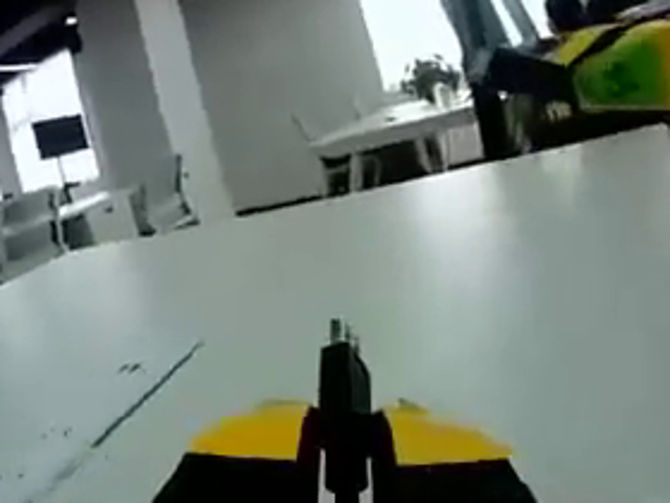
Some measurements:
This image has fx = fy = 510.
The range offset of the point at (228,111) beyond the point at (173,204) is 1.88 metres.
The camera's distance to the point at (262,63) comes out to 4.96 metres.
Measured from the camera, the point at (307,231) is 0.58 metres away.
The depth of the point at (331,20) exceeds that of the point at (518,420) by 4.41 metres.
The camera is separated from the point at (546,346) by 0.22 metres.
